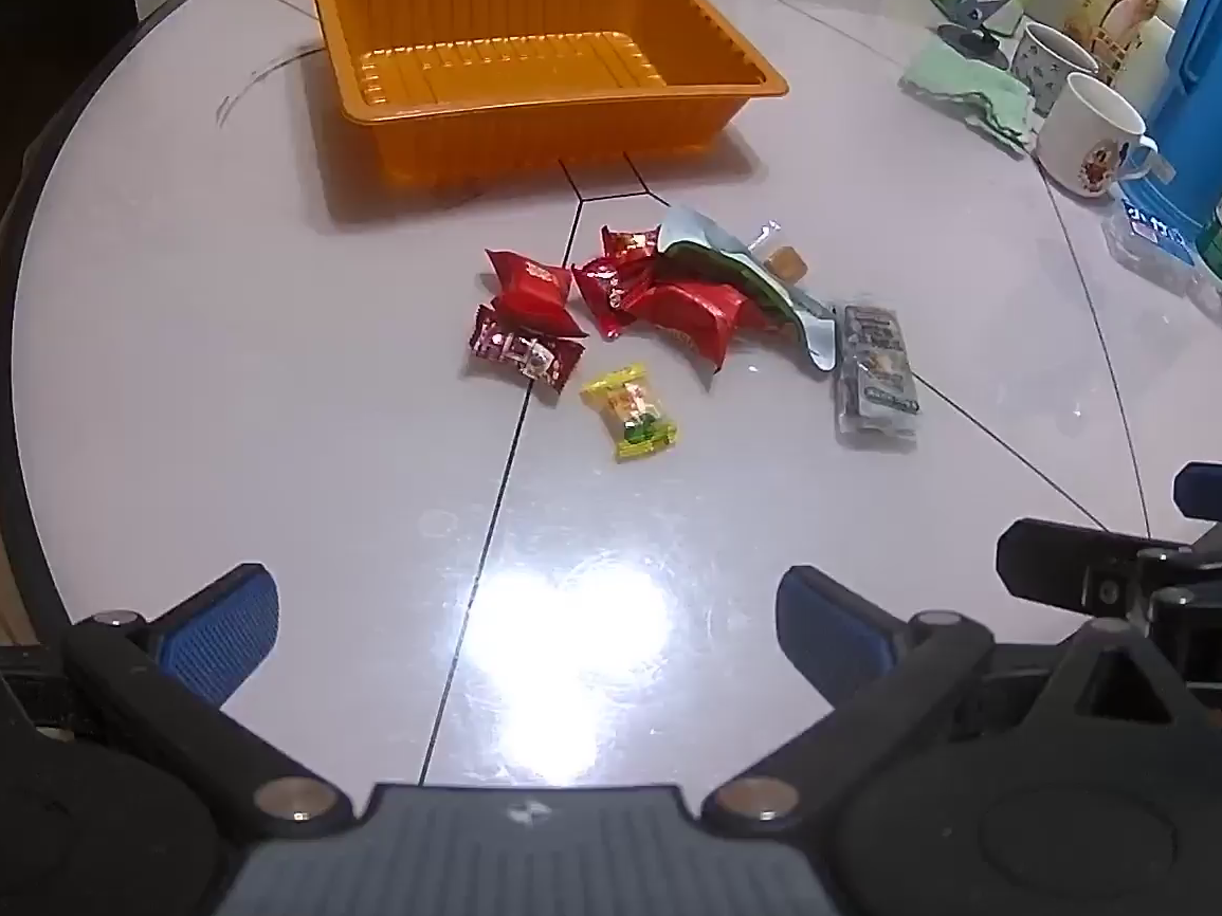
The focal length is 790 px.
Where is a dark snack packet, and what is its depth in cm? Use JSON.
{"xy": [539, 358], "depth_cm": 37.5}
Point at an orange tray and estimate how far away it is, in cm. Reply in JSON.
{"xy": [474, 67], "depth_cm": 54.9}
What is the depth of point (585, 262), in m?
0.439
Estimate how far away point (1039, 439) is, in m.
0.396
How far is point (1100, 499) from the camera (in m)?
0.374
